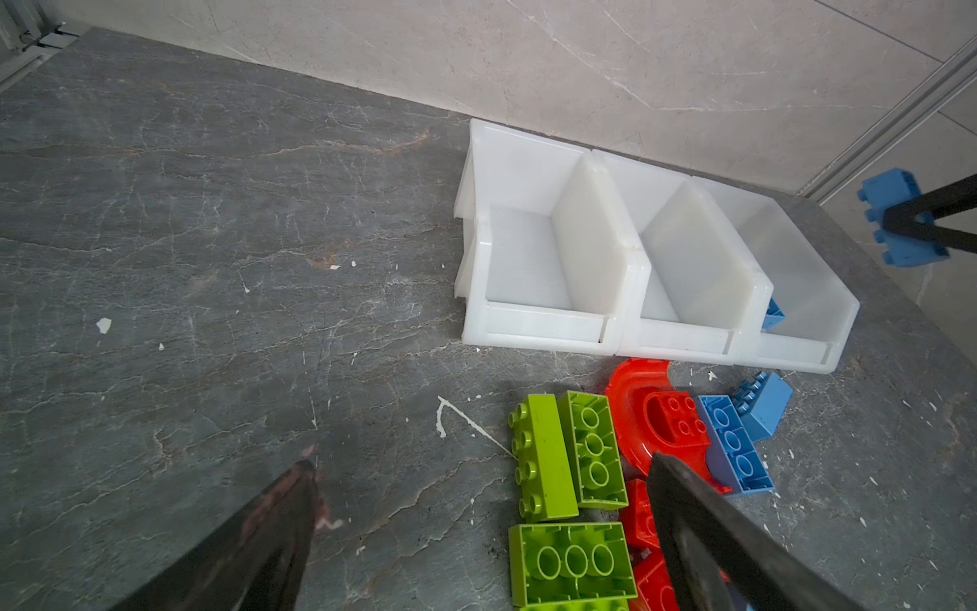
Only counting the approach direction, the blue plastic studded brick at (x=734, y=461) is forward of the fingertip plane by 105 mm.
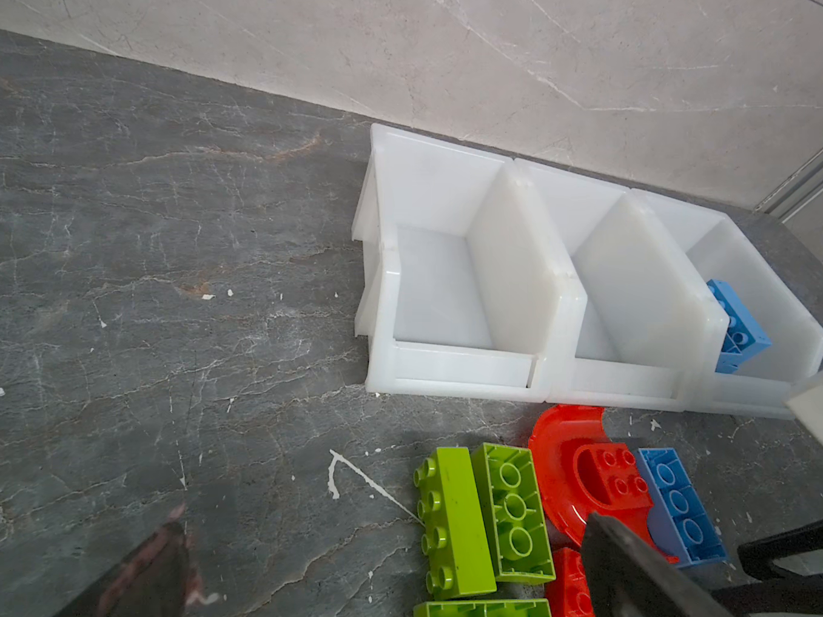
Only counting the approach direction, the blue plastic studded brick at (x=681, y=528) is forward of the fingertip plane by 102 mm.
